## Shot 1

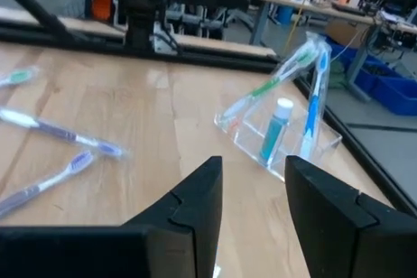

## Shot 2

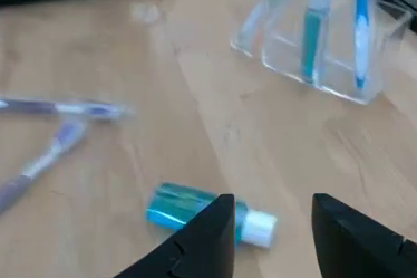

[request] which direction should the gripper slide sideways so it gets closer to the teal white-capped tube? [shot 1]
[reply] Right
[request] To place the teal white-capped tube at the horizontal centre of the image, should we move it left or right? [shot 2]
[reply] Left
